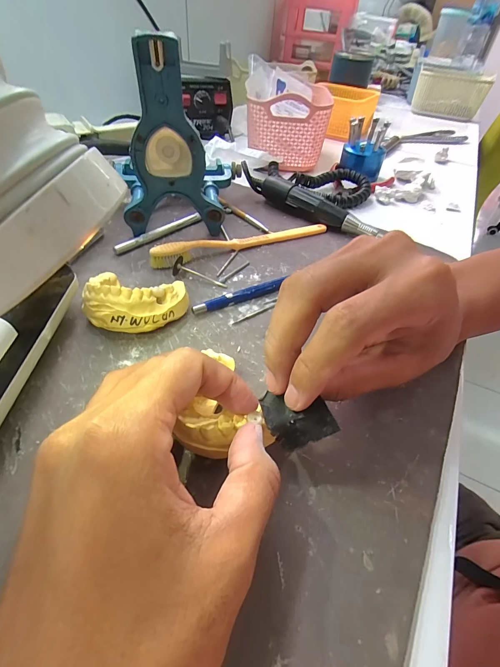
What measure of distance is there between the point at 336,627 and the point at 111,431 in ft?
0.386

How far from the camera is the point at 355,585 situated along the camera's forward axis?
0.443 ft

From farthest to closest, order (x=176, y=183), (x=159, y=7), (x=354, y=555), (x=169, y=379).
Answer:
(x=159, y=7) → (x=176, y=183) → (x=354, y=555) → (x=169, y=379)

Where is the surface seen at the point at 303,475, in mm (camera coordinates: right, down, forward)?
(27, 72, 165)

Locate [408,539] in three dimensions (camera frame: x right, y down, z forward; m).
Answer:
(0.073, 0.094, 0.148)

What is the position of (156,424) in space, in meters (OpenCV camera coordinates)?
(-0.029, 0.029, 0.102)

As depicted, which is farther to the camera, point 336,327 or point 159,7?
point 159,7

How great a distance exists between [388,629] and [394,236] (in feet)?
0.525

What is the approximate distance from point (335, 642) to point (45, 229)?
17.1 cm

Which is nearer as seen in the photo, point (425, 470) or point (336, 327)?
point (336, 327)

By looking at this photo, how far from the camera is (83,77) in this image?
0.710 meters

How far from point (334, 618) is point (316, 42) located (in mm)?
1308

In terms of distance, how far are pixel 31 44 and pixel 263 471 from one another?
959 mm

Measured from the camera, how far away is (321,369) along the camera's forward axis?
128mm

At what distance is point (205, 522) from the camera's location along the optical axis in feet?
0.340

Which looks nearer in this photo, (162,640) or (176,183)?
(162,640)

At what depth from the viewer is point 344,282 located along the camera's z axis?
0.137 metres

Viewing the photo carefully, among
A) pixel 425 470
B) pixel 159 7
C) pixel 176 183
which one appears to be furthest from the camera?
pixel 159 7

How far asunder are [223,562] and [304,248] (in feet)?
0.924

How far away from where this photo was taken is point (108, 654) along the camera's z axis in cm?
7.5

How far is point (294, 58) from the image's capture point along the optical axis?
3.471ft

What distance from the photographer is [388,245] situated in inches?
5.70

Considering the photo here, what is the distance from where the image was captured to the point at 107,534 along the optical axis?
8.4cm
